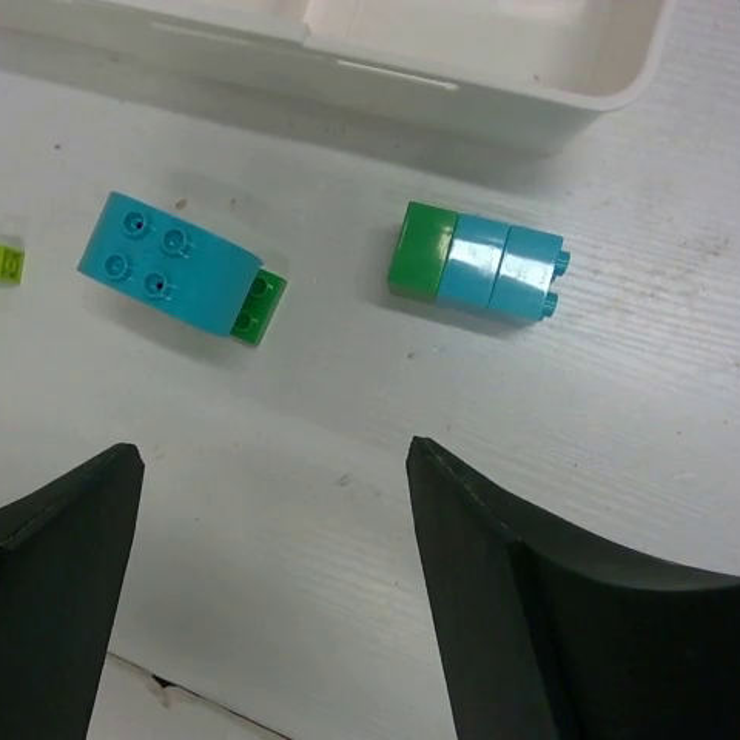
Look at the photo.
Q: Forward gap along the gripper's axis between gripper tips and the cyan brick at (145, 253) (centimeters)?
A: 8.4 cm
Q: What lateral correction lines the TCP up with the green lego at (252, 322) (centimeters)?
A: Left by 1.2 cm
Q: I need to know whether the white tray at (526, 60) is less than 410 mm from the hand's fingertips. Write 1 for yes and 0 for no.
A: 1
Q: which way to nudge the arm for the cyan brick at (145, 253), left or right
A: Left
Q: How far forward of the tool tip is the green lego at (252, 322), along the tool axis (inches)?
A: 3.9 in
